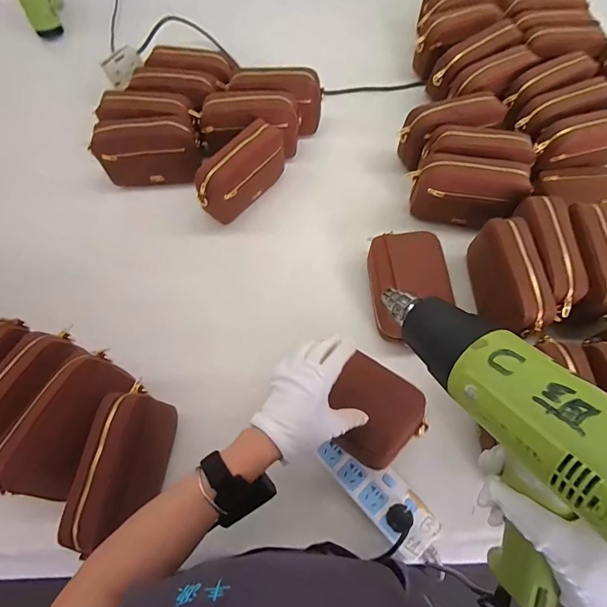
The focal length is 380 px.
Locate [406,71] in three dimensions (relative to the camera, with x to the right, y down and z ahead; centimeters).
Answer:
(27.3, -61.3, 101.6)

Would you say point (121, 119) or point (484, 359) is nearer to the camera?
point (484, 359)

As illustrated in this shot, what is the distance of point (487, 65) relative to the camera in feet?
2.485

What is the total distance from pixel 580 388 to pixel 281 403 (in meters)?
0.296

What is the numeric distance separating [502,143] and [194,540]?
750mm

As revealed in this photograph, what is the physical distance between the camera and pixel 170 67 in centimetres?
76.4

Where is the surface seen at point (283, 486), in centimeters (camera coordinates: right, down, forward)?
(-3.0, 27.3, 56.0)

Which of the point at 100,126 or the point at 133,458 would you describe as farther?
the point at 100,126

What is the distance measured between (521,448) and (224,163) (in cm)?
60.8

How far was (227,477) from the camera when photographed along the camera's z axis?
389 mm

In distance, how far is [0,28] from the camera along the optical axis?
1005mm

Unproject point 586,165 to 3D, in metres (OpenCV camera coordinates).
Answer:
(0.534, -0.260, 0.729)

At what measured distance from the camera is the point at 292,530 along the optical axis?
54.8 centimetres

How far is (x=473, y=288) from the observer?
0.674 metres

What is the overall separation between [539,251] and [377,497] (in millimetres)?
447

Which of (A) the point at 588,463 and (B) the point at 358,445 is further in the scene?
(B) the point at 358,445

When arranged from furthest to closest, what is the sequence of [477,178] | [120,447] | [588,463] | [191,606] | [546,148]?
[546,148], [477,178], [120,447], [191,606], [588,463]

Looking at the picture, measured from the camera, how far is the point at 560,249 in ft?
1.941

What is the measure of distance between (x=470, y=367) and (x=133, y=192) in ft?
2.479

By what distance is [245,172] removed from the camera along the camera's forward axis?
2.254ft

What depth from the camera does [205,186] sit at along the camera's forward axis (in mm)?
669

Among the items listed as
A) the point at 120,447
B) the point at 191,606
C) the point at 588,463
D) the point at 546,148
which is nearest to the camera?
the point at 588,463

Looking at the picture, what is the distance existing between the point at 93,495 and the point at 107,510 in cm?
2.8
